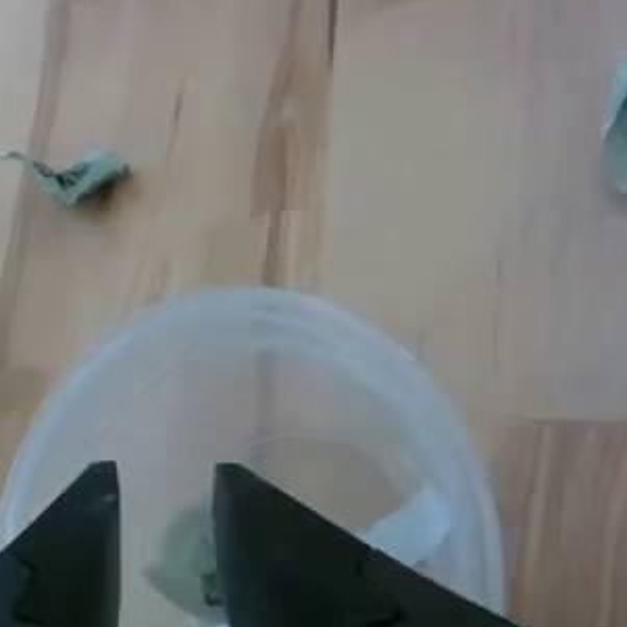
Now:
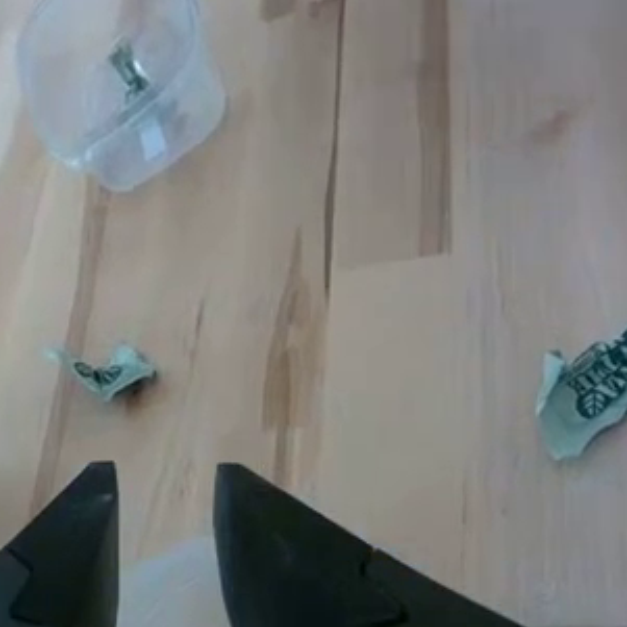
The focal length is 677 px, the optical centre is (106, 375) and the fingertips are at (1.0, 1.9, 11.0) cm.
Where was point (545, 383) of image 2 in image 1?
[616, 93]
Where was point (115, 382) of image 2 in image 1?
[81, 182]
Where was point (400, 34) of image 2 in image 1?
out of view
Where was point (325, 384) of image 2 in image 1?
[329, 154]
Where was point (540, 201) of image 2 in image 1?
out of view
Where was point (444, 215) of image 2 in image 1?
out of view
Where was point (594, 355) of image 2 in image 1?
out of view
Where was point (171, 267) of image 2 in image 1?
[146, 60]
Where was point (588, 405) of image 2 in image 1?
out of view
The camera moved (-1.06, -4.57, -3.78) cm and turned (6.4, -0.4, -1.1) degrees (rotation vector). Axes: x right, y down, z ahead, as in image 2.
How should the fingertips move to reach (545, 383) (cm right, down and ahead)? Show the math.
Same point in image 1: (616, 93)
Lens distortion: small
Corrected for the turn = (616, 93) rotated by (-6.4, 0.4, 1.1) degrees = (608, 186)
Disparity in y = 186 - 383 = -197 px
Pixels from centre = 186 - 375 = -189 px
Depth = (focal length * move down - pixels from centre * move ahead) / disparity = (677 * (-4.57) - (-189) * (-3.78)) / (-197) = (-3093.89 - 714.42) / (-197) = -3808.31 / (-197) = 19.3 cm
Right of the camera ~ 12.7 cm
Down from the camera ~ 0.2 cm
Offset = (right, down, depth) - fingertips = (12.7, 0.2, 19.3) - (1.0, 1.9, 11.0) = (11.7, -1.7, 8.3) cm
Between the fingers? no
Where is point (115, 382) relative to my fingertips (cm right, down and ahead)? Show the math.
Same point in image 1: (81, 182)
Lens distortion: small
Corrected for the turn = (81, 182) rotated by (-6.4, 0.4, 1.1) degrees = (89, 261)
Disparity in y = 261 - 382 = -121 px
Pixels from centre = 261 - 375 = -114 px
Depth = (focal length * move down - pixels from centre * move ahead) / disparity = (677 * (-4.57) - (-114) * (-3.78)) / (-121) = (-3093.89 - 430.92) / (-121) = -3524.81 / (-121) = 29.1 cm
Right of the camera = (x - centre x) * depth / focal length = (115 - 106) * 29.1 / 677 = 0.4 cm
Down from the camera = (y - centre y) * depth / focal length = (382 - 375) * 29.1 / 677 = 0.3 cm
Offset = (right, down, depth) - fingertips = (0.4, 0.3, 29.1) - (1.0, 1.9, 11.0) = (-0.6, -1.6, 18.1) cm
Between the fingers? no
